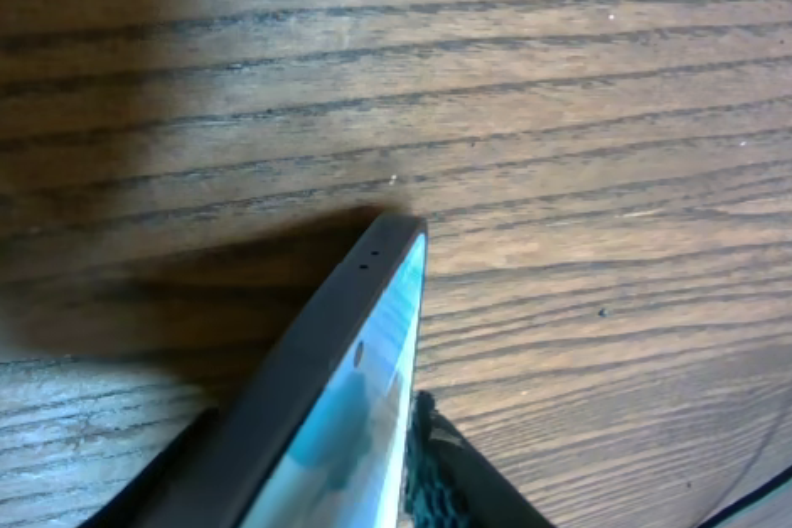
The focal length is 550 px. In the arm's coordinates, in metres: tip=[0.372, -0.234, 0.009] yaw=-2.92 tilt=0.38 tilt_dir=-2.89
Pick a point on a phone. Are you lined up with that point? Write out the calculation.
Phone: at (356, 368)
Going straight down, the gripper lands at: (326, 437)
Error right in the image ≈ -0.001 m
Error up in the image ≈ 0.024 m
Image right, in the arm's axes = (cos(yaw), sin(yaw)) = (cos(-2.92), sin(-2.92)) = (-0.976, -0.220)
Image up, in the arm's axes = (-sin(yaw), cos(yaw)) = (0.220, -0.976)
Move = error right × image right + error up × image up = -0.001 × (-0.976, -0.220) + 0.024 × (0.220, -0.976) = (0.006, -0.023) m
Target = tip + move = (0.372, -0.234) + (0.006, -0.023) = (0.378, -0.257) m
Distance to move = √(0.006² + (-0.023)²) = 0.024 m
Lined up (within 0.02 m)? 0.024 ≥ 0.02, so no
